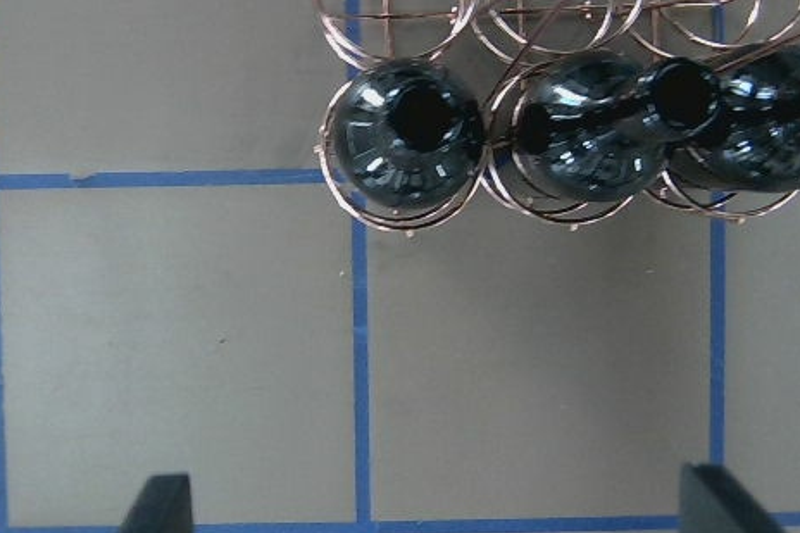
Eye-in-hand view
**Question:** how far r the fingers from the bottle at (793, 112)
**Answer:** About 25.4 cm.

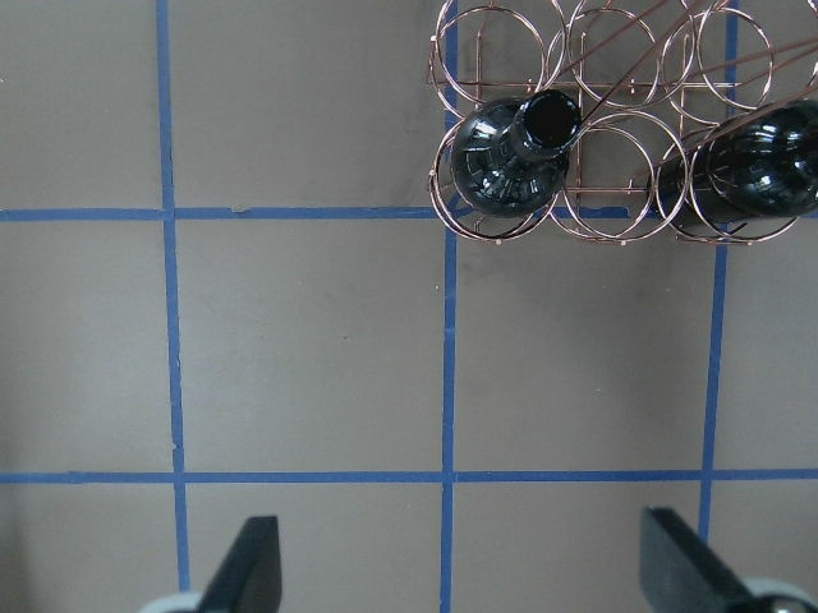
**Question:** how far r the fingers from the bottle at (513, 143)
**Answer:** About 19.2 cm.

